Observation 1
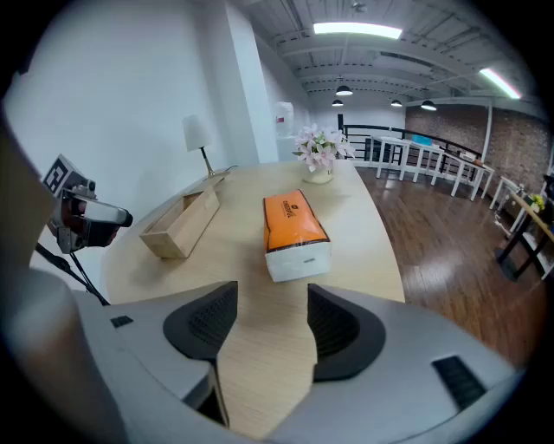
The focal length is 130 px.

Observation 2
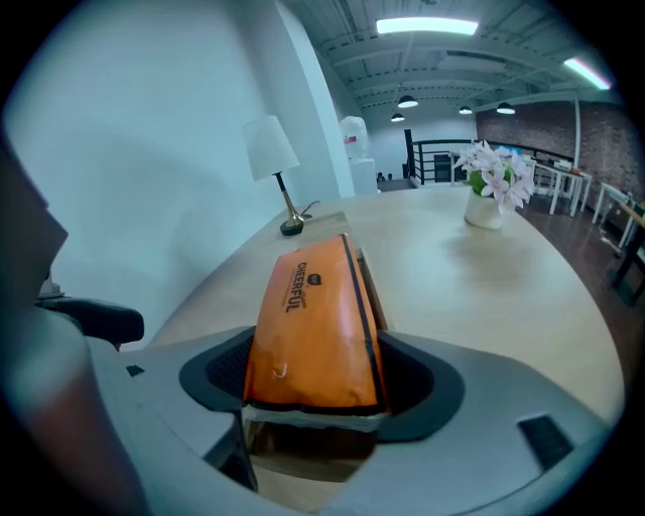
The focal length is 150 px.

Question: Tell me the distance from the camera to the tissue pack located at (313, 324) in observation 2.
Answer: Approximately 9.2 centimeters.

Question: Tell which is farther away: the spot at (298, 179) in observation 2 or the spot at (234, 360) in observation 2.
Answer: The spot at (298, 179) in observation 2.

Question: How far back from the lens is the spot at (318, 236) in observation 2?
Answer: Approximately 29.3 centimeters.

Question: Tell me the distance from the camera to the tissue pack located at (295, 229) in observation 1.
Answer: Approximately 16.7 centimeters.

